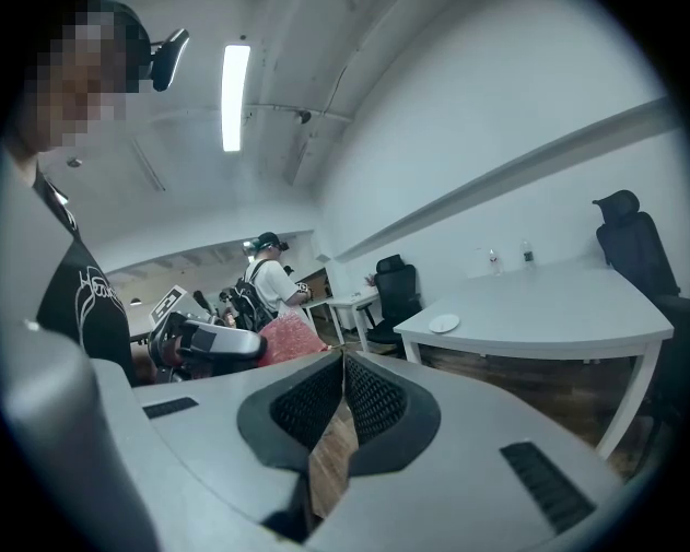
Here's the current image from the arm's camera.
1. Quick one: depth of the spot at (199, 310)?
18.6 centimeters
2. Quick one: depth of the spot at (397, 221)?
164.7 centimeters
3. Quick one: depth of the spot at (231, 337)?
13.0 centimeters
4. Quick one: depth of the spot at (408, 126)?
118.0 centimeters
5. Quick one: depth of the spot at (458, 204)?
119.3 centimeters
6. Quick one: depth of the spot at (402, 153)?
134.1 centimeters
